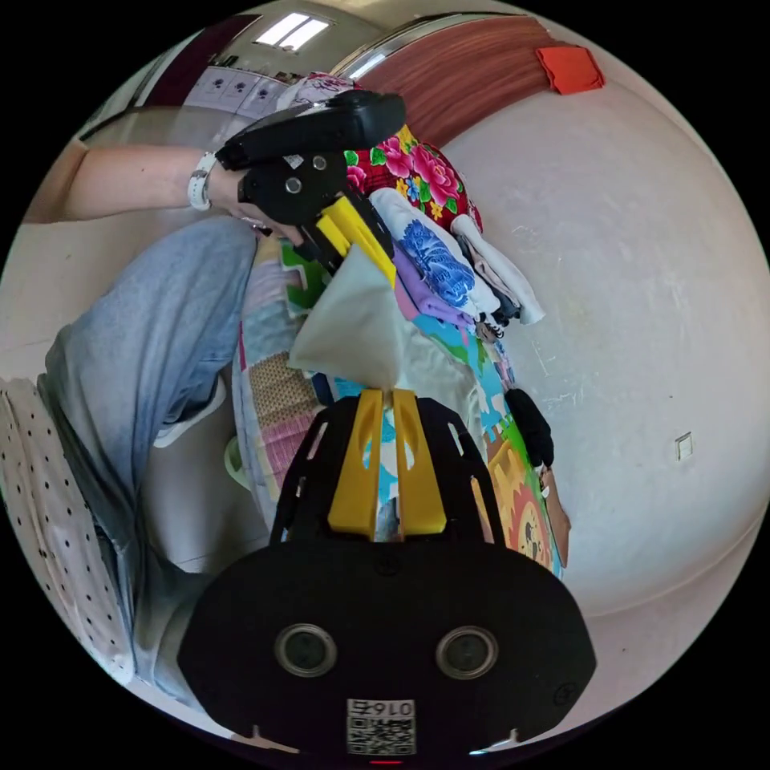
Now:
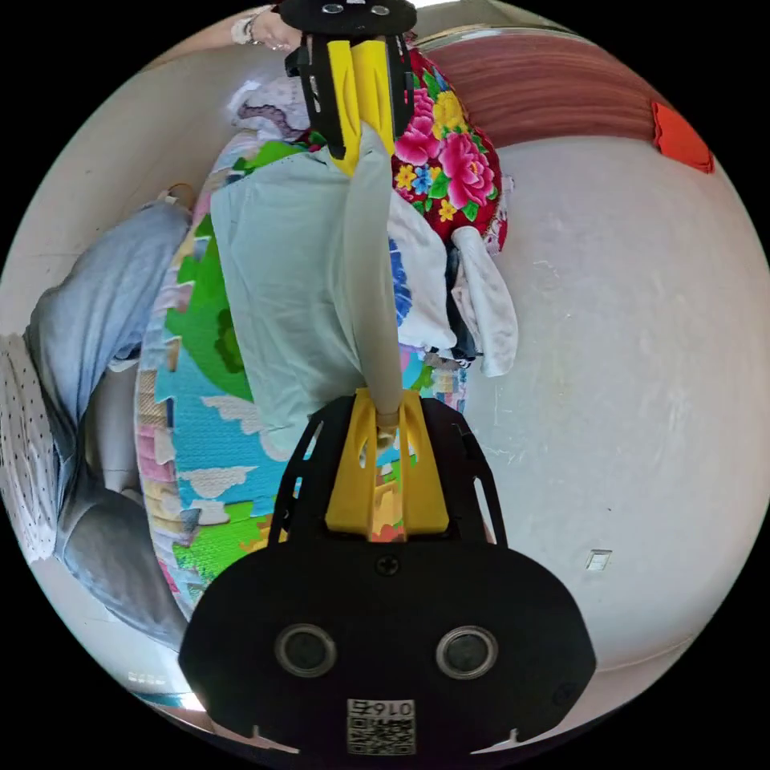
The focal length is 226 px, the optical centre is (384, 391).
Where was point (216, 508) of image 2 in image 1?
hidden
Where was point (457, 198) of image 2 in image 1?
[439, 198]
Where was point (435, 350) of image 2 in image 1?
[483, 319]
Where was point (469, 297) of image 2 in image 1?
[490, 267]
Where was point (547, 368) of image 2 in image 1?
[565, 307]
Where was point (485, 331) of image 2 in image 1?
[516, 287]
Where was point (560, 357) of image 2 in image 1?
[570, 294]
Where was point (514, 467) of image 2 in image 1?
[580, 404]
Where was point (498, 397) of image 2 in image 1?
[538, 351]
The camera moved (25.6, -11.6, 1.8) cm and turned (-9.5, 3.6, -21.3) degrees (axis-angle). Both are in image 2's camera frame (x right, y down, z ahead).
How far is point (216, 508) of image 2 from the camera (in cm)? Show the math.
Same point in image 1: hidden, so can't triangulate
Depth by eye ~ 27.0 cm
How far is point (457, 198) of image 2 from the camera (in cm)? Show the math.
Same point in image 1: (439, 198)
Lens distortion: too large to triangulate
Depth by eye ~ 66.8 cm
